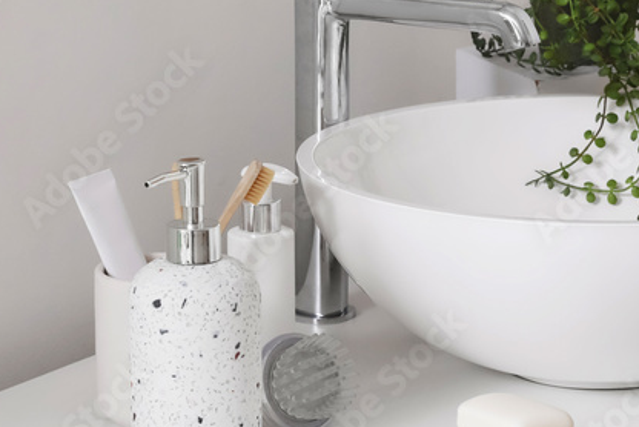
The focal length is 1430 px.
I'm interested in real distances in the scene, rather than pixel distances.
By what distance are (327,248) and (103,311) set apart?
26cm

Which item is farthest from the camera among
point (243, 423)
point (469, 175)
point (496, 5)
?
point (469, 175)

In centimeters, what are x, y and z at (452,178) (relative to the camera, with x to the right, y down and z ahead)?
(11, -3, 118)

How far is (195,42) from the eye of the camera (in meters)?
1.18

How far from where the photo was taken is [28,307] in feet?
3.50

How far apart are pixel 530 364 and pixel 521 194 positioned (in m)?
0.29

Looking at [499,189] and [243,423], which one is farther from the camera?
[499,189]

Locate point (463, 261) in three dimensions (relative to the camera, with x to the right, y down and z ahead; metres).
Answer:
(0.09, 0.03, 0.89)

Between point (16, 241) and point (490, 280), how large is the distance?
0.36m

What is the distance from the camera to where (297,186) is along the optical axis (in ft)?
3.72

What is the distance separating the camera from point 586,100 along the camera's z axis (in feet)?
3.99

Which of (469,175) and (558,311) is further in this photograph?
(469,175)

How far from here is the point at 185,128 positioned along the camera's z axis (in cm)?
118

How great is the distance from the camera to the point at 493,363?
0.95 m

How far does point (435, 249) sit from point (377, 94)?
0.51 m

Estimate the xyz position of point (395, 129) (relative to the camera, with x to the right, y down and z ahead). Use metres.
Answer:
(0.06, -0.07, 1.14)

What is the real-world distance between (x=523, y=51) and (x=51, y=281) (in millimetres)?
387

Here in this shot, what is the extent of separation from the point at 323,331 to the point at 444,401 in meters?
0.19

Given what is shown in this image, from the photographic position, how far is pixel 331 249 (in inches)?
42.6

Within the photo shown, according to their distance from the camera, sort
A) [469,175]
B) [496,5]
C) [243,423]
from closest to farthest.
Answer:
1. [243,423]
2. [496,5]
3. [469,175]

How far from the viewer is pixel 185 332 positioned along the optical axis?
0.81 metres

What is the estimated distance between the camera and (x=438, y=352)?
1.07 m

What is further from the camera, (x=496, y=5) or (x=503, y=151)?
(x=503, y=151)
